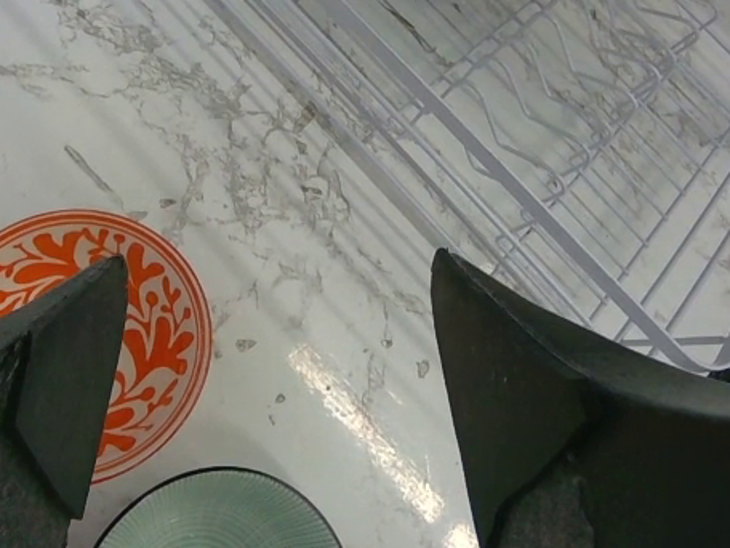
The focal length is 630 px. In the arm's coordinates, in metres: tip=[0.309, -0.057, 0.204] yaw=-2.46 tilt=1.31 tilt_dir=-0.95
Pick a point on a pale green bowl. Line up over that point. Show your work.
Pale green bowl: pixel (228, 518)
Spot straight below the gripper: (214, 361)
Gap right in the picture: about 0.011 m
Gap up in the picture: about -0.061 m
Picture right, in the arm's axes = (cos(yaw), sin(yaw)) = (cos(-2.46), sin(-2.46)) = (-0.777, -0.630)
Picture up, in the arm's axes = (-sin(yaw), cos(yaw)) = (0.630, -0.777)
Move = gap right * picture right + gap up * picture up = 0.011 * (-0.777, -0.630) + (-0.061) * (0.630, -0.777) = (-0.047, 0.040) m
Target = tip + move = (0.309, -0.057) + (-0.047, 0.040) = (0.262, -0.017) m
Distance to move = sqrt((-0.047)^2 + 0.040^2) = 0.062 m
Lined up already (within 0.02 m)? 0.062 >= 0.02, so no
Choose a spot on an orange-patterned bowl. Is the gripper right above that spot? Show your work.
Orange-patterned bowl: pixel (36, 253)
Spot straight below the gripper: (214, 361)
Gap right in the picture: about -0.082 m
Gap up in the picture: about 0.048 m
Picture right, in the arm's axes = (cos(yaw), sin(yaw)) = (cos(-2.46), sin(-2.46)) = (-0.777, -0.630)
Picture up, in the arm's axes = (-sin(yaw), cos(yaw)) = (0.630, -0.777)
Move = gap right * picture right + gap up * picture up = -0.082 * (-0.777, -0.630) + 0.048 * (0.630, -0.777) = (0.094, 0.014) m
Target = tip + move = (0.309, -0.057) + (0.094, 0.014) = (0.403, -0.043) m
Distance to move = sqrt(0.094^2 + 0.014^2) = 0.095 m
Lined up (within 0.02 m)? 0.095 >= 0.02, so no
